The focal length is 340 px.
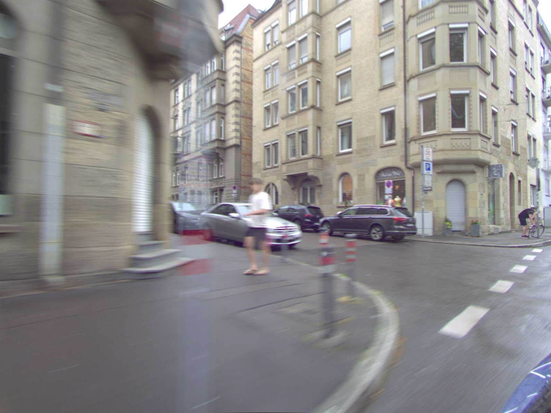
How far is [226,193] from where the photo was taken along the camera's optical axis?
3335 centimetres

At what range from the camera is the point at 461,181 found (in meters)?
17.5

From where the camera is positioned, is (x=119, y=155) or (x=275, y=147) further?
(x=275, y=147)

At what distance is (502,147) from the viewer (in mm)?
19811

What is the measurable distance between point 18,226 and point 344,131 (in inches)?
810

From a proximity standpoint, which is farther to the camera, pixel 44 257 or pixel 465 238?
pixel 465 238

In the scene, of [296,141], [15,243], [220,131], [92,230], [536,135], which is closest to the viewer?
[15,243]

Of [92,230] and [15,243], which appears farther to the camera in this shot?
[92,230]

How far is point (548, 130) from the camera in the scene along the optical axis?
92.8 feet

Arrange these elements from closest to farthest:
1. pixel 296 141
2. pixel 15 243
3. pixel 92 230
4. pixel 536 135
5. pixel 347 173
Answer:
pixel 15 243 → pixel 92 230 → pixel 347 173 → pixel 296 141 → pixel 536 135

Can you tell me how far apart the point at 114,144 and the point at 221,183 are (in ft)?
94.1

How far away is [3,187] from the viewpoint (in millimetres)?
4781

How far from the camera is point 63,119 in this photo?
198 inches

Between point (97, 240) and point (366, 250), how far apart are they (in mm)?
7683

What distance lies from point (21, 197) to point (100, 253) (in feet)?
4.34

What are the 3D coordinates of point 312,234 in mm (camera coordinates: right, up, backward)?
(1658, -1228, -15589)

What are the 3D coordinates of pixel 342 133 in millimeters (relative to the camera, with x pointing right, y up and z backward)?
(4604, 4818, -23562)

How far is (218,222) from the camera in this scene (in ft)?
39.6

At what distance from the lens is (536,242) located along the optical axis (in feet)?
45.3

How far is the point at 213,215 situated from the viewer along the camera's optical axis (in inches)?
487

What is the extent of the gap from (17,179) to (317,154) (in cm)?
1965

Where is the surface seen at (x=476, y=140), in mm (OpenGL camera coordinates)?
(9702, 3089, -16759)

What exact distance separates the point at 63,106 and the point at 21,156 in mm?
919
